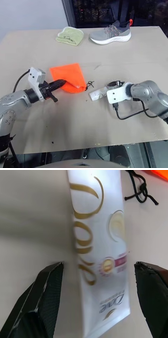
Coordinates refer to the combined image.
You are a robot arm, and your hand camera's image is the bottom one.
Not the pixel distance, the real one: how far is the white tube at 98,250 from point 103,313, in centimeters? Roughly is fine. Answer in JSON. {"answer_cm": 5}
Not the pixel distance, the real one: how far is point 102,258 from point 79,261, in centimeters? Roughly is fine. Answer in JSON. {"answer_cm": 2}
Not the pixel distance, the real one: how far is point 77,177 from point 85,295, in centimeters? Roughly is fine. Answer in JSON. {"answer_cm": 8}
Not the pixel distance, the real one: how far is point 89,226 from point 43,181, in centimeters? Roughly is fine. Answer in JSON. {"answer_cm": 4}
Does the white tube at 98,250 sit beyond the 30 centimetres mark from the camera? Answer in JSON. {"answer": false}
Check which of point 103,313 and point 77,177 is farther from the camera. Answer in JSON. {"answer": "point 103,313"}
What depth would a depth sensor at the camera report for point 102,258, in centimeters? Roughly is fine. Answer in JSON. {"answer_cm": 10}
